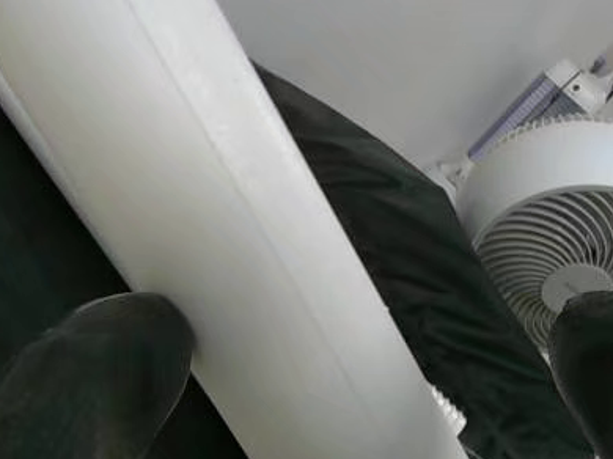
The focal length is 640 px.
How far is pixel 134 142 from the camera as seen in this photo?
0.283 feet

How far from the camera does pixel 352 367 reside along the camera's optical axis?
0.307 feet

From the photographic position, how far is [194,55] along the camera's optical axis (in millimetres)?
87

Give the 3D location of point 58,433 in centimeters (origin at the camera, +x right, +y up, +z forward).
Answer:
(-2.4, -2.0, 6.2)

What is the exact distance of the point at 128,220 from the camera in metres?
0.092

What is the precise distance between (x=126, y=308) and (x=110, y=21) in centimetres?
3.7

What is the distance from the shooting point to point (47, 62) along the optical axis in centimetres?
8.6

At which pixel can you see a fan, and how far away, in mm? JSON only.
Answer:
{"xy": [580, 227], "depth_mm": 694}

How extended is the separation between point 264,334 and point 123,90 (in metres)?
0.038

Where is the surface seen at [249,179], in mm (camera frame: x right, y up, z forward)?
(-8, 7, 89)

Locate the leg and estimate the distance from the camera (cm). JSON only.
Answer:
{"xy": [195, 203], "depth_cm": 8.8}

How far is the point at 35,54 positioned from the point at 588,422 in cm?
9.3

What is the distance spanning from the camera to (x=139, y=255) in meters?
0.094

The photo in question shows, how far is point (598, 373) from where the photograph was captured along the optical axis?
0.286 feet

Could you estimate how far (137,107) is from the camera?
85 mm

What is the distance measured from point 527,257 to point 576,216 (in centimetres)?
7.1
